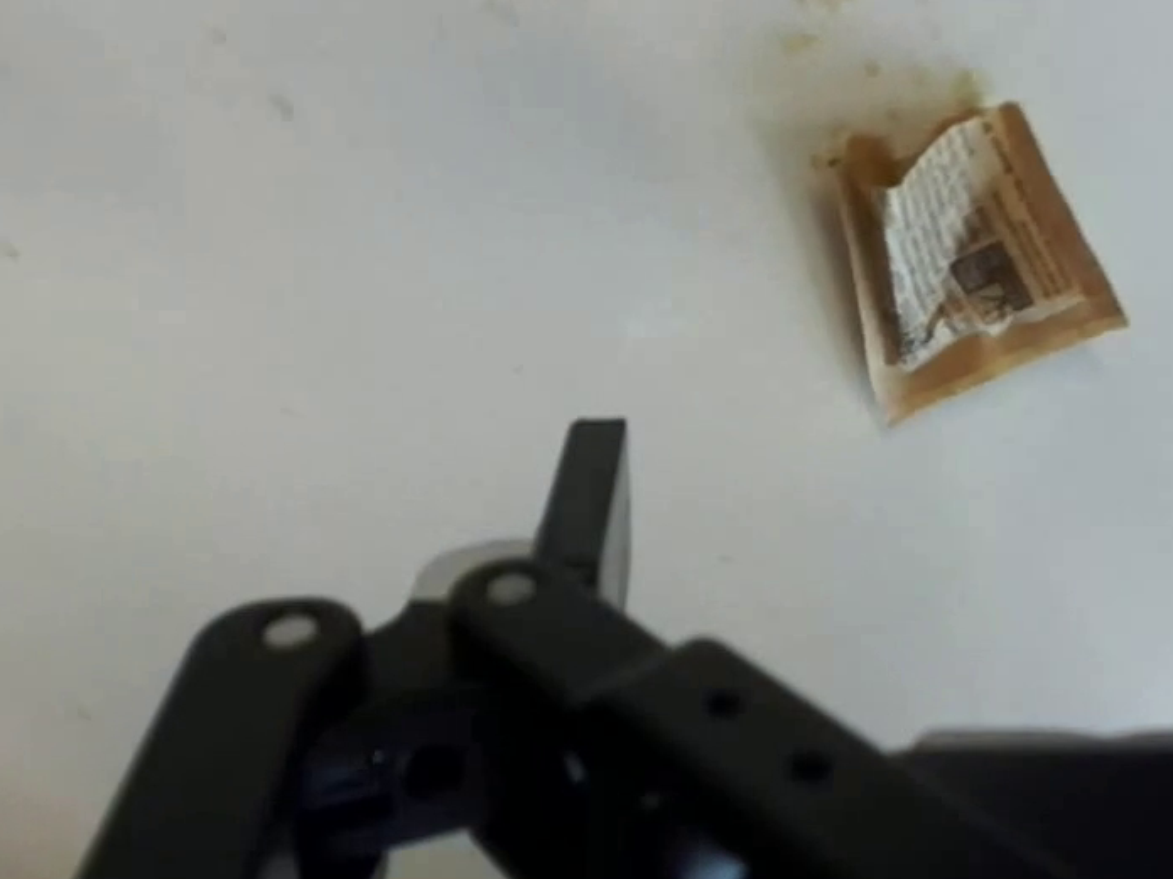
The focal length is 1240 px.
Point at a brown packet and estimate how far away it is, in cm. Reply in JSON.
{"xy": [984, 291], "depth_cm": 22.5}
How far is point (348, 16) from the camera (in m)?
0.21
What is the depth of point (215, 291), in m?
0.23
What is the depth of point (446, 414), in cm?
23.7
